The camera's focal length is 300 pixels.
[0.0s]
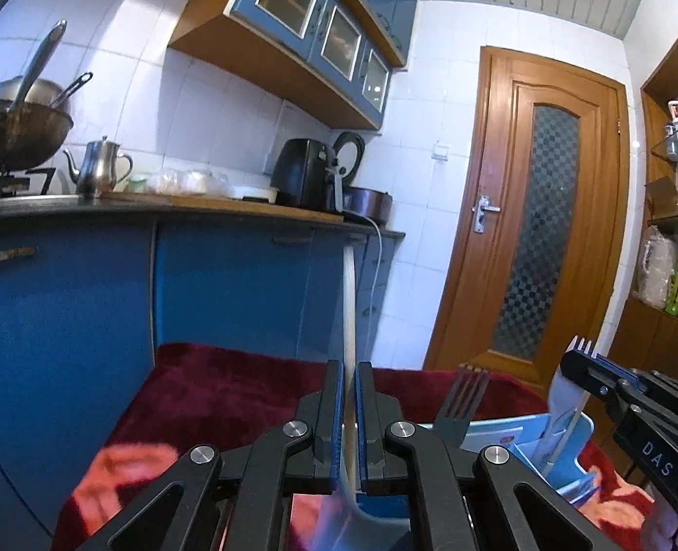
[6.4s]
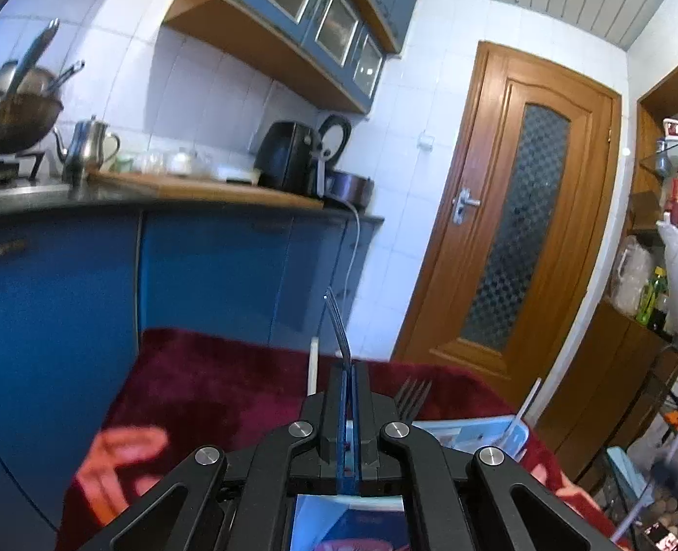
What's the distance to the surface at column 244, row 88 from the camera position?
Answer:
1027 millimeters
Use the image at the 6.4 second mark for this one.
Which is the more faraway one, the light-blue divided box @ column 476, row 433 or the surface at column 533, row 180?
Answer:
the surface at column 533, row 180
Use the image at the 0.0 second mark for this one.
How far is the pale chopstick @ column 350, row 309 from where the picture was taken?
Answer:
142 millimeters
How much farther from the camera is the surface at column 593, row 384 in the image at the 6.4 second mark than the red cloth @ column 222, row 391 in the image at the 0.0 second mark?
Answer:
534 millimeters
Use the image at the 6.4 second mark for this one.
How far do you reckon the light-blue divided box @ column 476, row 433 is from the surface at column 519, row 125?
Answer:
1497 millimeters
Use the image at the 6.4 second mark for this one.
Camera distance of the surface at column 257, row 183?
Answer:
1064 millimeters
